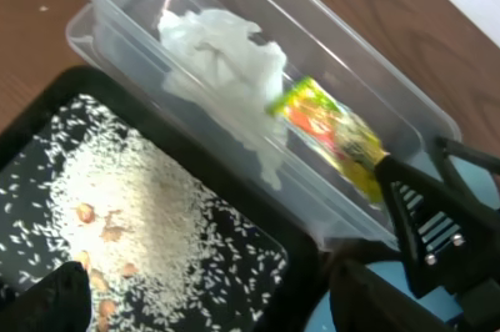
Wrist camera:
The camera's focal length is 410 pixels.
Operator: How far are the tips of the gripper jaws from the snack wrapper? Answer in millimeters. A rough figure will do. Tell me briefly.
Robot: Roughly 331 mm.
